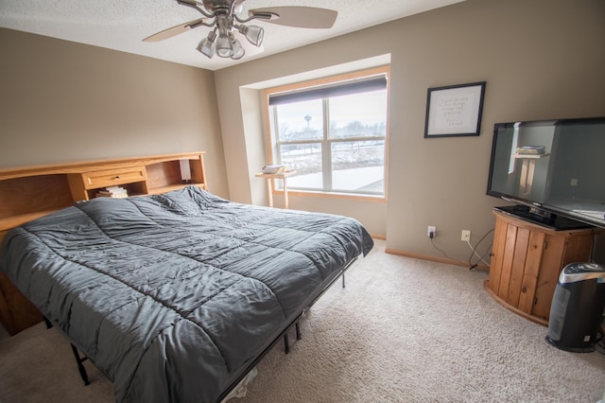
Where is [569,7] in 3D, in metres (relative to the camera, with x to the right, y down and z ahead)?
(1.94, -1.41, 1.89)

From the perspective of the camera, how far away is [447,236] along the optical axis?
270 centimetres

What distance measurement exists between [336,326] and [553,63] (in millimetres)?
2602

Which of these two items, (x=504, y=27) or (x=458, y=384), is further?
(x=504, y=27)

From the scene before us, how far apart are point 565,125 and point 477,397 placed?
5.64 feet

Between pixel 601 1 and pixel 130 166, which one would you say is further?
pixel 130 166

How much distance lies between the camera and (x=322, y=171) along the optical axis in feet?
13.0

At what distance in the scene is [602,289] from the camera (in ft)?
4.93

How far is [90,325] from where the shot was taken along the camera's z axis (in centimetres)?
113

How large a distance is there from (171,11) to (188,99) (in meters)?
1.58

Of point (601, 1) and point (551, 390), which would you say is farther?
point (601, 1)

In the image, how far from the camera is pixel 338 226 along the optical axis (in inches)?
81.0

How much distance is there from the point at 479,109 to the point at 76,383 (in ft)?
11.8

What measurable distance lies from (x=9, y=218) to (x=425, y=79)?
3880 millimetres

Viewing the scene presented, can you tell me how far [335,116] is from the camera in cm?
367

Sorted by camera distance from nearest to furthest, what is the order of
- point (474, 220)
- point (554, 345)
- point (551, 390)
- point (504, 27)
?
point (551, 390) < point (554, 345) < point (504, 27) < point (474, 220)

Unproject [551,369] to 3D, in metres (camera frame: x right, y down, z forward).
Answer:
(1.43, 0.97, 1.50)

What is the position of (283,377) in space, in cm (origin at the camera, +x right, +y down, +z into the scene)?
(-11, 104, 153)

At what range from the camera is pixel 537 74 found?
207 centimetres

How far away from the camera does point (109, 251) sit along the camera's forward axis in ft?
5.92

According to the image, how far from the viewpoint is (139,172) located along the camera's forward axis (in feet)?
9.41

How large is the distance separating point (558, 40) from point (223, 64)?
11.5 ft

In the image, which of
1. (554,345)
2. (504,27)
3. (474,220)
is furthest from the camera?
(474,220)
